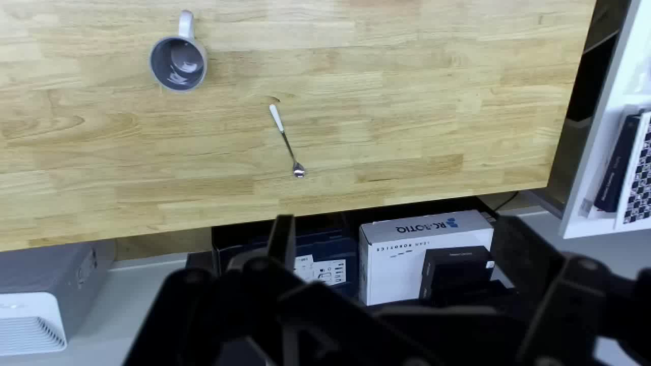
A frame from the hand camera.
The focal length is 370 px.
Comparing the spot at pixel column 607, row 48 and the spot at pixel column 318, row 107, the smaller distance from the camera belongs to the spot at pixel column 318, row 107.
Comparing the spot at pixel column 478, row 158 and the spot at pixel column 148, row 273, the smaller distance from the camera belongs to the spot at pixel column 478, row 158.
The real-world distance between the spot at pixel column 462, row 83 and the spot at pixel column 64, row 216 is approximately 89.6 centimeters.
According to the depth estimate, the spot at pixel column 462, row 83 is 82.6 centimeters from the camera.
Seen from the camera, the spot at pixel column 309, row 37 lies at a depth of 72.4 centimeters.
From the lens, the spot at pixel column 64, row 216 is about 78.0 centimeters away.
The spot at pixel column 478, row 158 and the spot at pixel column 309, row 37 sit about 50.4 centimeters from each other.
